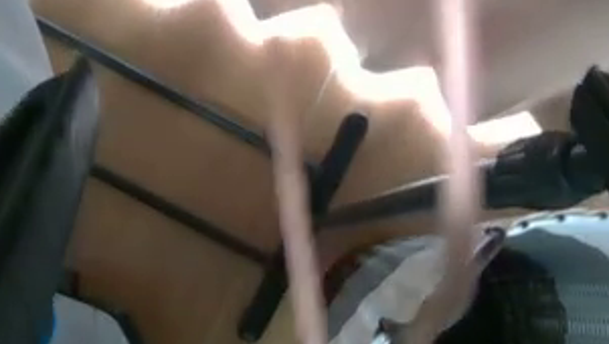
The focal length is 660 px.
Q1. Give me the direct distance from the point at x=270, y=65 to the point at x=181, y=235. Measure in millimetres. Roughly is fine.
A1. 286

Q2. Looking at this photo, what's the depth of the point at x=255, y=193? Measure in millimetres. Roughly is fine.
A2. 1001

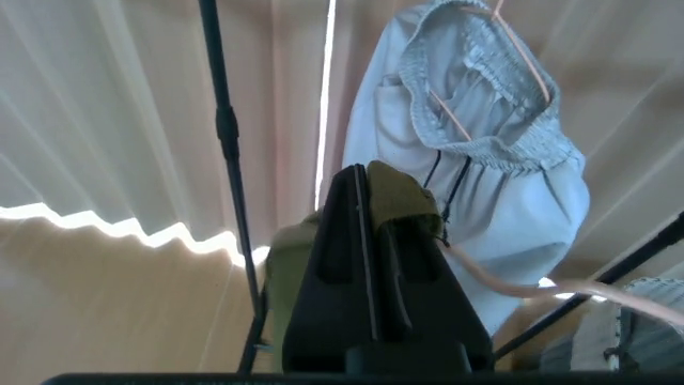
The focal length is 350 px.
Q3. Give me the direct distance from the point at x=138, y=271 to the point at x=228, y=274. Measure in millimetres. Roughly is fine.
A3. 308

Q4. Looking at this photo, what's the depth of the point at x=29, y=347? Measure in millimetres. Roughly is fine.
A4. 1037

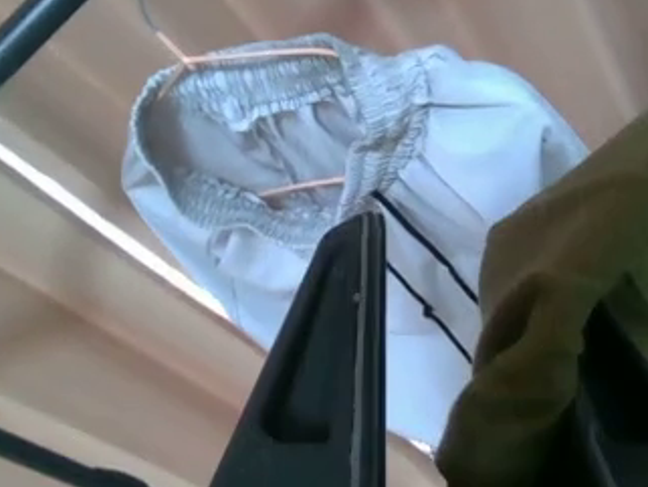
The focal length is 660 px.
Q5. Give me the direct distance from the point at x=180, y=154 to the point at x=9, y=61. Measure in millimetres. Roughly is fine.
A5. 126

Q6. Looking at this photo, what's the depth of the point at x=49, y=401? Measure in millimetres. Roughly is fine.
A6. 722

